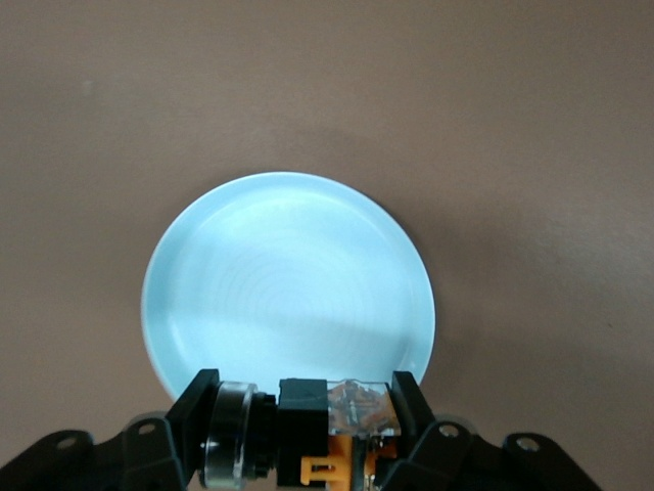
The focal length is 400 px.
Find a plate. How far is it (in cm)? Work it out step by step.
Location: (286, 276)
Edge pixels: (143, 294), (425, 269)
Apparent size = √((425 - 143)² + (294 - 269)²) = 283 px
True size ≈ 17.7 cm
Distance from the camera = focal length · true size / apparent size = 400 · 17.7 / 283 = 25.0 cm
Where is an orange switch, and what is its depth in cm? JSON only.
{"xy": [337, 423], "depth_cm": 12.7}
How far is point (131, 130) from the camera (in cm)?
25.3
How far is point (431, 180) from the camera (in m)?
0.243
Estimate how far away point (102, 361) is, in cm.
28.2
